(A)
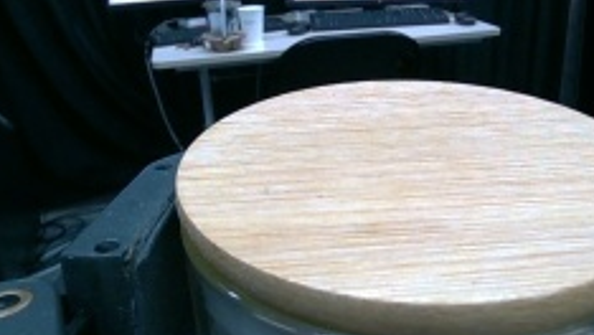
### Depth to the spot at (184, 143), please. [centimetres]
The spot at (184, 143) sits about 214 cm away.

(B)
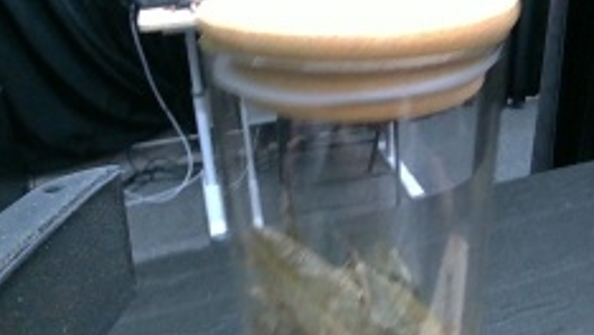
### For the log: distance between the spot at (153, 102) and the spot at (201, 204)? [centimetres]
approx 47 cm

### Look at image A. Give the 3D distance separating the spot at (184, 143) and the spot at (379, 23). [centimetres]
I'd say 90 cm.

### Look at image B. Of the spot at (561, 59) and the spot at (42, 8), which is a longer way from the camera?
The spot at (42, 8) is more distant.

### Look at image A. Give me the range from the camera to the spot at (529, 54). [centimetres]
Approximately 221 cm.

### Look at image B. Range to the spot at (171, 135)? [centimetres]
That's 227 cm.

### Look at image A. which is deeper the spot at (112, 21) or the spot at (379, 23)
Looks like the spot at (112, 21).

